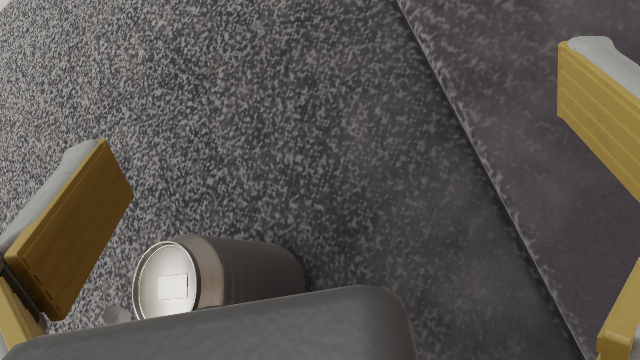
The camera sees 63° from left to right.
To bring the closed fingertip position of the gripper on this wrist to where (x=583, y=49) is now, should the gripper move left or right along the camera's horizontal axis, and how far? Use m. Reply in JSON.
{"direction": "right", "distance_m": 0.071}

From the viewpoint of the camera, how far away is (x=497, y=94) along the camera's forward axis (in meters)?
0.33

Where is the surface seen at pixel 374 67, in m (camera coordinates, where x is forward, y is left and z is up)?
(0.388, -0.040, 0.083)

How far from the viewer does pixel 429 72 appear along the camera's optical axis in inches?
14.53

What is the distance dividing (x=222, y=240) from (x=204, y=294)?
4.4 centimetres

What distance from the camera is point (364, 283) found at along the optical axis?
36.2 cm

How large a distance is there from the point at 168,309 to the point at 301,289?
0.10 metres

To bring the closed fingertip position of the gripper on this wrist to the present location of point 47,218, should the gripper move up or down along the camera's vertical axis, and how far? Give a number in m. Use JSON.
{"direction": "down", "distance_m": 0.028}

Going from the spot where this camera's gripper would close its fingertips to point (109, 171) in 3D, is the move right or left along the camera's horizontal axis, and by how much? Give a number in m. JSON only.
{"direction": "left", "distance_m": 0.071}

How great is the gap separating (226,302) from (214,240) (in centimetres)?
4.0

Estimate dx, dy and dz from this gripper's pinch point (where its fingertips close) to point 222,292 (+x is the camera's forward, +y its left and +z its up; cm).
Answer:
(13.2, 5.9, -8.3)

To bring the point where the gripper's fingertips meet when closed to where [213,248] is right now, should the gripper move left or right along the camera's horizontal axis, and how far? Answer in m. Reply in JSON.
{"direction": "left", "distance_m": 0.066}

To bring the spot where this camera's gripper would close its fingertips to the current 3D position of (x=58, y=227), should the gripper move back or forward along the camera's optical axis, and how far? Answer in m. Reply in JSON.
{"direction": "back", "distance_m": 0.030}

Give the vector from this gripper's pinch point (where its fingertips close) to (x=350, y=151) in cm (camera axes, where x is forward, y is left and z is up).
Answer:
(21.5, -2.0, 0.3)

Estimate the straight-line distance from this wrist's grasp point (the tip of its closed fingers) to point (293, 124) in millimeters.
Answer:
250

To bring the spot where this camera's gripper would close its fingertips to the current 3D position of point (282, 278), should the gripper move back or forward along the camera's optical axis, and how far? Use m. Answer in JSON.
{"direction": "forward", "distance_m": 0.182}

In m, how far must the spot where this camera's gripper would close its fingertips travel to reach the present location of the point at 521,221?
0.19

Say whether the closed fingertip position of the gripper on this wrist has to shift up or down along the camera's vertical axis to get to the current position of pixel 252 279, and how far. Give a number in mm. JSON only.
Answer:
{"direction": "down", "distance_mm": 80}

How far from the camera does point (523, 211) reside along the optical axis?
312 mm

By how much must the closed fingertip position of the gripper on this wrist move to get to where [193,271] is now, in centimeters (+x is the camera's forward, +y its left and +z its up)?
(13.0, 7.5, -7.0)
